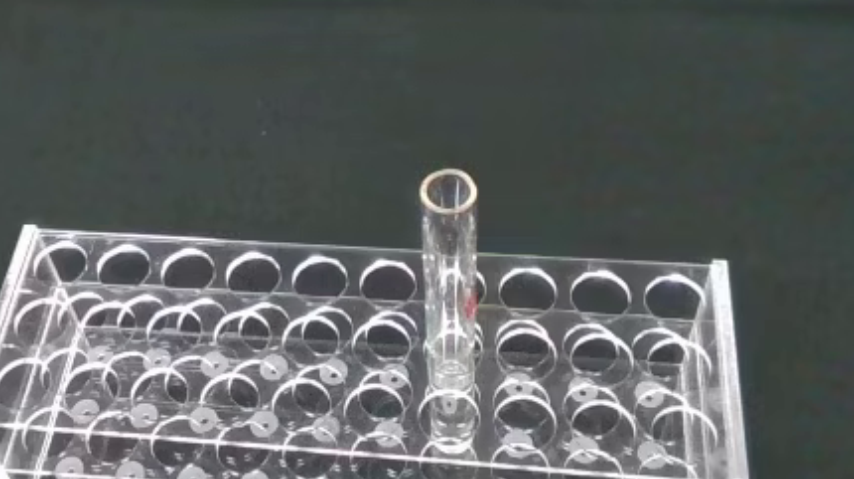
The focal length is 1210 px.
For moving the rack near (346,402) to the tube near (451,293), state the direction in the image: up or down. Answer: up
Looking at this image, is the tube near (451,293) narrow enough for a gripper whose fingers open to 36 mm? Answer: yes
